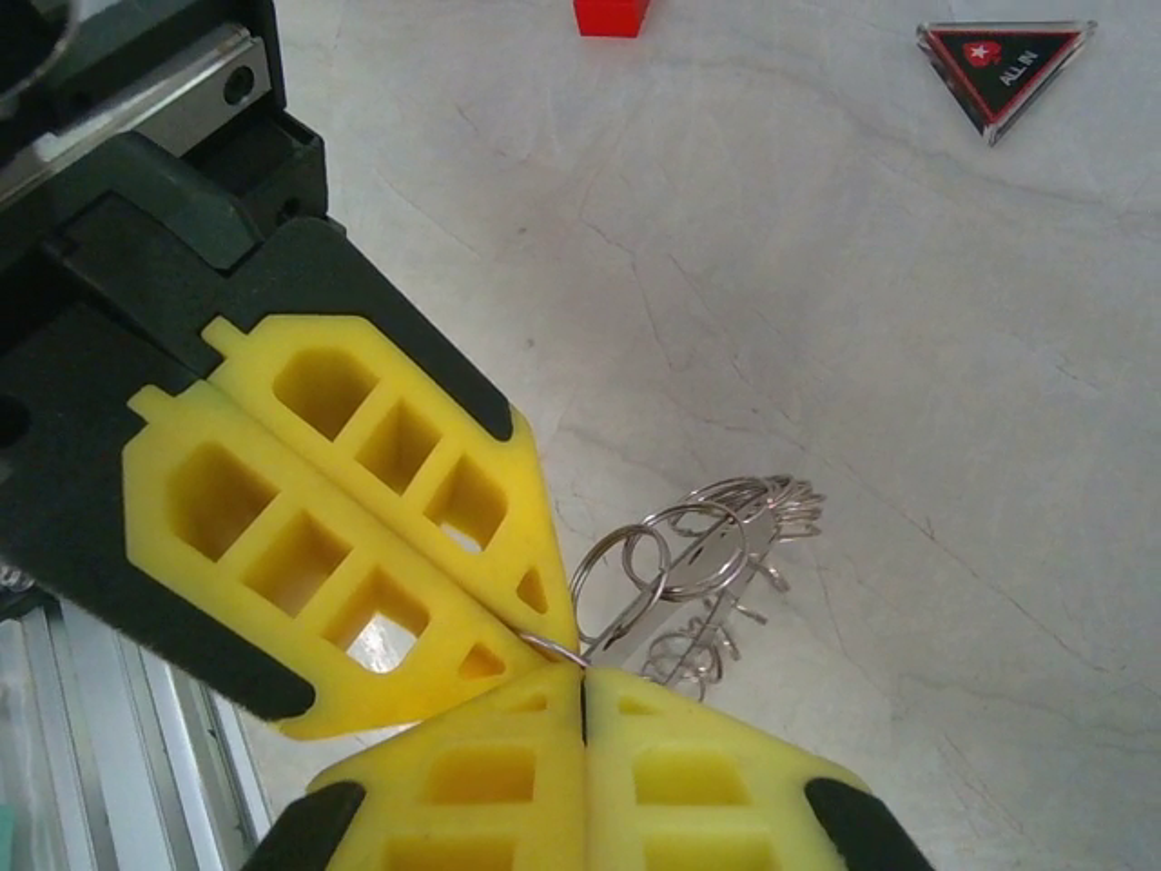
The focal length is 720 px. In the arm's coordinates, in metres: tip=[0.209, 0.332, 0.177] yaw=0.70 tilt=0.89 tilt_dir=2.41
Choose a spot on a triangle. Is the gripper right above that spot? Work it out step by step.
Triangle: pixel (998, 68)
Spot straight below the gripper: (667, 736)
Offset right in the image ≈ 0.158 m
Offset up in the image ≈ 0.259 m
Image right, in the arm's axes = (cos(yaw), sin(yaw)) = (cos(0.70), sin(0.70)) = (0.765, 0.644)
Image up, in the arm's axes = (-sin(yaw), cos(yaw)) = (-0.644, 0.765)
Move = offset right × image right + offset up × image up = 0.158 × (0.765, 0.644) + 0.259 × (-0.644, 0.765) = (-0.046, 0.300) m
Goal = tip + move = (0.209, 0.332) + (-0.046, 0.300) = (0.163, 0.632) m
Distance to move = √((-0.046)² + 0.300²) = 0.304 m
Lined up (within 0.02 m)? 0.304 ≥ 0.02, so no
